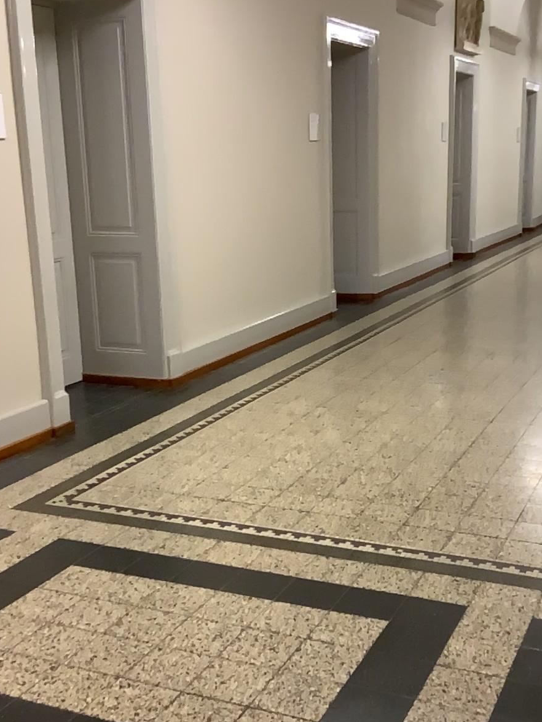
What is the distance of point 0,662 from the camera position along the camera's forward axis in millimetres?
2817

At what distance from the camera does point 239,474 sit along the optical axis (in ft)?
14.7

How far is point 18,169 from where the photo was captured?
4.92m

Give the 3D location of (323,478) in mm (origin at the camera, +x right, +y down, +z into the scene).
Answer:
(234, 528, 4377)

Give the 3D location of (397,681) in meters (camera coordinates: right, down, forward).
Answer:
(0.35, 0.89, 2.68)

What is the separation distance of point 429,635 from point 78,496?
187 cm

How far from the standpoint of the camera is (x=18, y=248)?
496 centimetres

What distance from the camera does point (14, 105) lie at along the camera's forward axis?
4841 millimetres

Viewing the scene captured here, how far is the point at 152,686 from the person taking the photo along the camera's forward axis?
2.69m

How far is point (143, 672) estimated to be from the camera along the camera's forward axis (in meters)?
2.76

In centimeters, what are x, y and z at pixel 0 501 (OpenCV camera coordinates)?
(-116, 60, 420)

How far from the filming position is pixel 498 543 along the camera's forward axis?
142 inches

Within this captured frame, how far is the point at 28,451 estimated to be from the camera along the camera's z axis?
16.3ft
